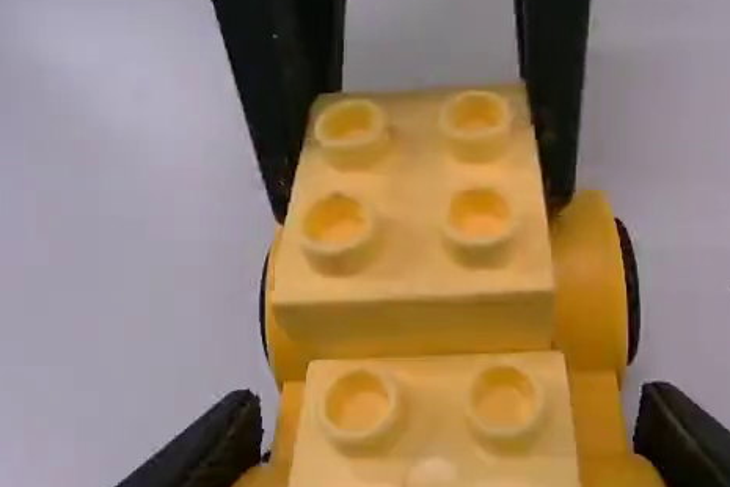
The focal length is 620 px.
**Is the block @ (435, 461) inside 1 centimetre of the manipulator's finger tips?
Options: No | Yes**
No

